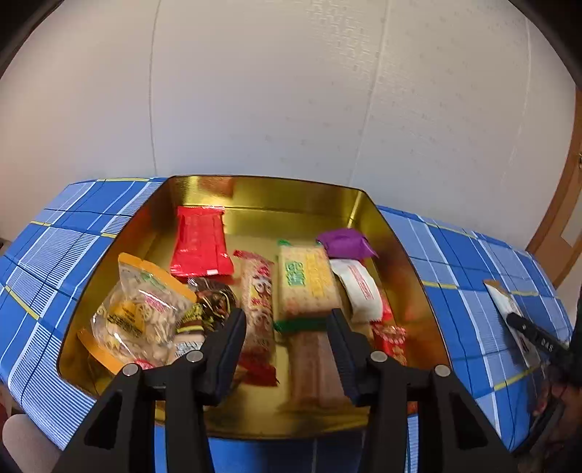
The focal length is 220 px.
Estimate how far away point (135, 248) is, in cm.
19.9
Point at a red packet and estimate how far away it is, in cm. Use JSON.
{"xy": [200, 240], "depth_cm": 22.1}
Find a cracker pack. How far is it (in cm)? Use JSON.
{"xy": [307, 282], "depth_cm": 19.3}
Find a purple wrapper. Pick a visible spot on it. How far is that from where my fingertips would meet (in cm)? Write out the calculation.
Where the fingertips would meet: pixel (286, 312), depth ≈ 13.1 cm
Purple wrapper: pixel (346, 242), depth ≈ 23.4 cm
Ahead = object depth - fingertip depth = 23.4 - 13.1 = 10.3 cm
Right of the fingertips ≈ 6.4 cm
Down from the fingertips ≈ -4.7 cm
Total distance = √(ahead² + right² + down²) = √(10.3² + 6.4² + (-4.7)²) = 13.0 cm
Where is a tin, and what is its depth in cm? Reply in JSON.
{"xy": [262, 189], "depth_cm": 29.2}
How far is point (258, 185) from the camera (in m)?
0.288
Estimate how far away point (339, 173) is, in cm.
38.5
